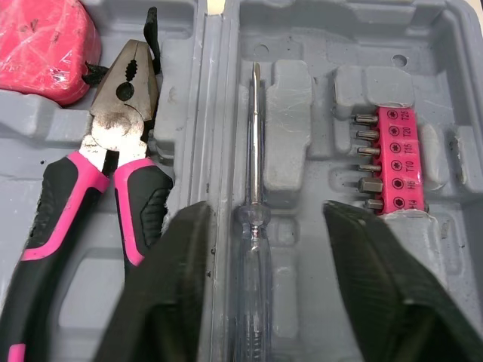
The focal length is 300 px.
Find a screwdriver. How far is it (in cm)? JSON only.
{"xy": [253, 337], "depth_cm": 10.3}
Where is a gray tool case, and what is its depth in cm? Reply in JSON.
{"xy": [336, 58], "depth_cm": 14.8}
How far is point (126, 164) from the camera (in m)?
0.11
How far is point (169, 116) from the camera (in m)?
0.12
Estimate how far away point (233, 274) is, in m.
0.11
